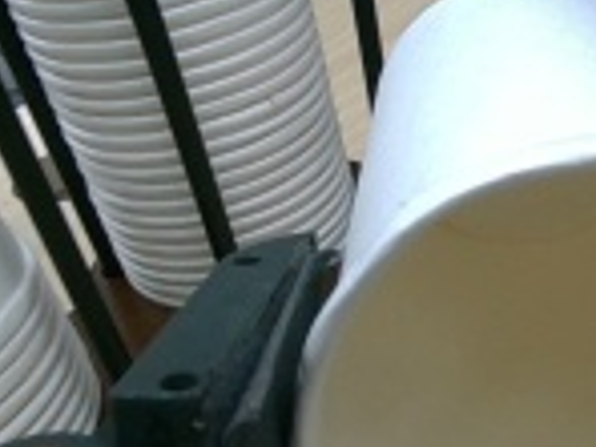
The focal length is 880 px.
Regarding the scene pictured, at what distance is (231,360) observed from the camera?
0.251 feet

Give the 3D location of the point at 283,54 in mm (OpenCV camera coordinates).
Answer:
(-3, -44, 234)

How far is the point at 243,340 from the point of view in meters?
0.08

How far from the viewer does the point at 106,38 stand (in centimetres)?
22.0

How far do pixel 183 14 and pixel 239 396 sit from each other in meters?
0.15

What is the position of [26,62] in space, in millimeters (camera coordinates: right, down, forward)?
(-68, -42, 249)

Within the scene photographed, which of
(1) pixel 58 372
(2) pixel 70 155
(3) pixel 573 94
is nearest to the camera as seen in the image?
(3) pixel 573 94

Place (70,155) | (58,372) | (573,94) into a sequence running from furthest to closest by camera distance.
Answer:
(70,155) > (58,372) > (573,94)

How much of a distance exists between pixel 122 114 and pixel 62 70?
1.8 cm

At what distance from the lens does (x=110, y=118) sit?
0.23m

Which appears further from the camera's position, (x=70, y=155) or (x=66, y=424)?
(x=70, y=155)

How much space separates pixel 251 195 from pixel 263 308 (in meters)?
0.16

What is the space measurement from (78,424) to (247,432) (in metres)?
0.17

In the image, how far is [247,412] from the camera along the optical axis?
0.244 ft

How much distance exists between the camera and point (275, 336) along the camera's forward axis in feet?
0.27

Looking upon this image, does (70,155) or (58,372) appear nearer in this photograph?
(58,372)

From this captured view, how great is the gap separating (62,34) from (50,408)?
88mm

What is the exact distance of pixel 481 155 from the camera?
70 millimetres

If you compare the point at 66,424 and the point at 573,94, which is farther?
the point at 66,424

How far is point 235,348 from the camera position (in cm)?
7.8

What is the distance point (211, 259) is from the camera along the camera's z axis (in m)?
0.25

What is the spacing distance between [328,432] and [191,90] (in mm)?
154

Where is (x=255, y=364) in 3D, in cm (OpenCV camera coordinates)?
(-0.3, 1.2, 8.0)
